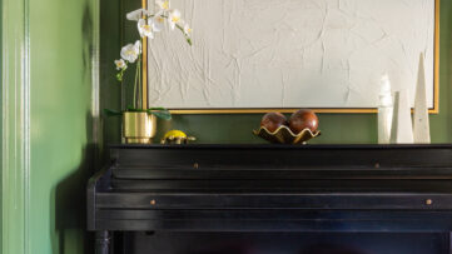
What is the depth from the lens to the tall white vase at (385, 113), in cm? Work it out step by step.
Edges: (385, 73), (385, 144)
Actual size parallel to the image plane ~ 35.1 cm
Apparent size = 144 - 73 = 71 px
Focal length ~ 540 px
Distance = focal length * actual size / apparent size = 540 * 35.1 / 71 = 267.0 cm
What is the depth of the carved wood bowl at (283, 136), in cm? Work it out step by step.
Edges: (253, 132), (319, 135)
Actual size parallel to the image plane ~ 31.4 cm
Apparent size = sqrt((319 - 253)**2 + (135 - 132)**2) = 66 px
Distance = focal length * actual size / apparent size = 540 * 31.4 / 66 = 256.9 cm
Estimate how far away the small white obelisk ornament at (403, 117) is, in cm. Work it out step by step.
Edges: (402, 90), (402, 144)
Actual size parallel to the image plane ~ 26.1 cm
Apparent size = 144 - 90 = 54 px
Distance = focal length * actual size / apparent size = 540 * 26.1 / 54 = 261.0 cm
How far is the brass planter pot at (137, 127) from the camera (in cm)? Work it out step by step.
Edges: (122, 126), (157, 126)
Actual size parallel to the image plane ~ 17.2 cm
Apparent size = 157 - 122 = 35 px
Distance = focal length * actual size / apparent size = 540 * 17.2 / 35 = 265.4 cm
